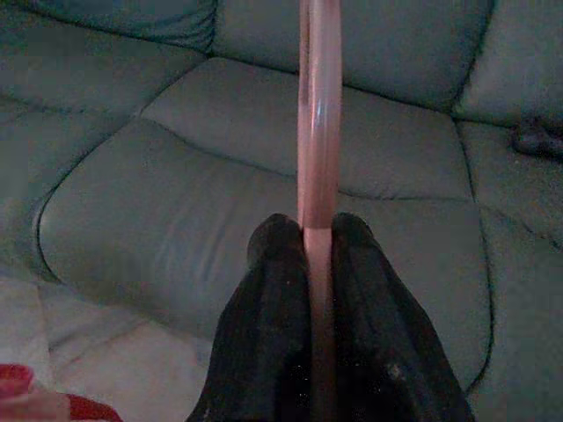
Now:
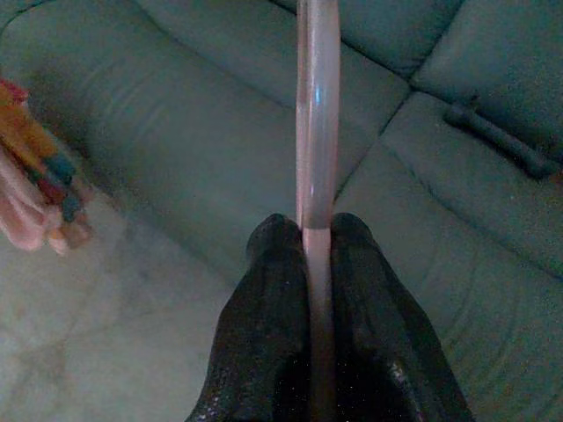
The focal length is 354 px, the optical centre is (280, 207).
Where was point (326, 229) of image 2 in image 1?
on the gripper
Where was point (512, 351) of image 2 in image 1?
out of view
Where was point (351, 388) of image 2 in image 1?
on the gripper
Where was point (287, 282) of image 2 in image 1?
on the gripper
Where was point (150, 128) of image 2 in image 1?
hidden
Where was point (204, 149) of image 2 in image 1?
hidden
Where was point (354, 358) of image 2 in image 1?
on the gripper
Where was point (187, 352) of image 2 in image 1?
out of view
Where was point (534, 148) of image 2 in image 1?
out of view
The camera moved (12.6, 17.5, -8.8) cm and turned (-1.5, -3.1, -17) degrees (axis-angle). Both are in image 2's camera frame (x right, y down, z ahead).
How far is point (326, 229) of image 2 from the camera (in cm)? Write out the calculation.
Match in image 1: it moves with the camera, so can't triangulate
Depth by eye ≈ 8.2 cm
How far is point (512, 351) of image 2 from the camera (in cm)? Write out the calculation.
Match in image 1: out of view, so can't triangulate
Depth by eye ≈ 36.9 cm
